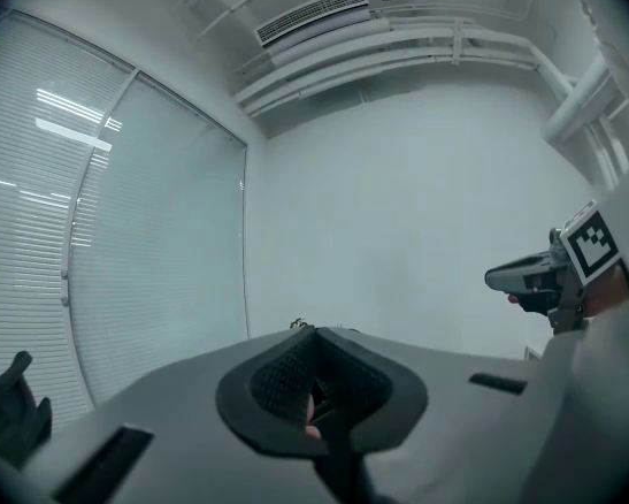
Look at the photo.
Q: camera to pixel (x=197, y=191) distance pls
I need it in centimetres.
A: 99.4 centimetres
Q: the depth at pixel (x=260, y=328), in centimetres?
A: 138.5 centimetres
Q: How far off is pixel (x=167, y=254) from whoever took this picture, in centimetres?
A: 79.4 centimetres
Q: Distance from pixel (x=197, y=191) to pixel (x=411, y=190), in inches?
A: 59.6 inches
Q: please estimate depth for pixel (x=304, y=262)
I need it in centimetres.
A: 144.0 centimetres
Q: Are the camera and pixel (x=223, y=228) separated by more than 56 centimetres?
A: yep
